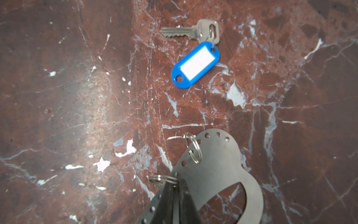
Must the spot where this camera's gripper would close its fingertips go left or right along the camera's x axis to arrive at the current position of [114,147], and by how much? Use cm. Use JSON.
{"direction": "left", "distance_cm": 4.7}

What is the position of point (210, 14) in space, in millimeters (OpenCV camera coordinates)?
(34, -88, 120)

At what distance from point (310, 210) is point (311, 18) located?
16.6 centimetres

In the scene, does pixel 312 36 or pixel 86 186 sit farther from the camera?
pixel 312 36

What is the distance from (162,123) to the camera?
0.350ft

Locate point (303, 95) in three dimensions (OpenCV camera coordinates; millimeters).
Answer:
(119, -15, 116)

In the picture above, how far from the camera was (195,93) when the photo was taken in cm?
11.1

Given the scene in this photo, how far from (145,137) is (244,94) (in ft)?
0.31

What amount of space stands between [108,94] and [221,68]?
10.3 centimetres

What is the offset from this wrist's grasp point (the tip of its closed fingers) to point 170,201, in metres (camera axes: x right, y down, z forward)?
(-0.001, -0.003, -0.023)

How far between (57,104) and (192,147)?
0.383 feet

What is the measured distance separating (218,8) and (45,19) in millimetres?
157

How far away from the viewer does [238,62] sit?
0.381 ft

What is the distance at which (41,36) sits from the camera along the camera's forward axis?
10.9 cm

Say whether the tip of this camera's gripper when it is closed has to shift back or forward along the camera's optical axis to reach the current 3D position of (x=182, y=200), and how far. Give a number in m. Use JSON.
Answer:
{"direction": "back", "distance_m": 0.024}

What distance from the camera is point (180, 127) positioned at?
107 mm

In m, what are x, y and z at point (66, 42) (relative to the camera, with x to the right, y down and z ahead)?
(-0.094, -0.058, 0.110)

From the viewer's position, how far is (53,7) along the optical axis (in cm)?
11.3

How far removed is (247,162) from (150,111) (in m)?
0.09

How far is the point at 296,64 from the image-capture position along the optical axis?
119 mm

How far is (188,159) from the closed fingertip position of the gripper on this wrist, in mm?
21

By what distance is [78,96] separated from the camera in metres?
0.10

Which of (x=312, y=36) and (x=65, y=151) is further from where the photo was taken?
(x=312, y=36)

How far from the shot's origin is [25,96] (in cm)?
10.3
